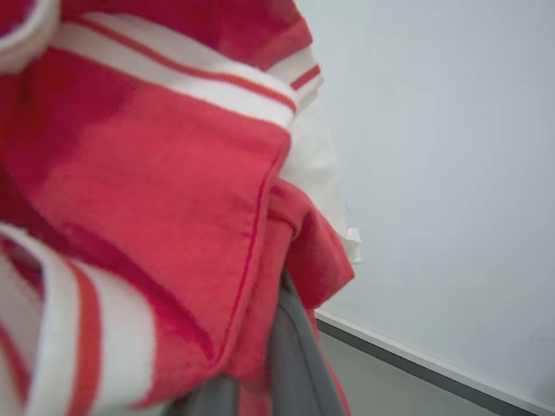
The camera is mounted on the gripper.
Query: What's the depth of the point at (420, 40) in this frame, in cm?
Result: Maybe 45 cm.
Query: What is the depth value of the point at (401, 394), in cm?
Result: About 57 cm from the camera.
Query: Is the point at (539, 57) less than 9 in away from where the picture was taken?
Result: no
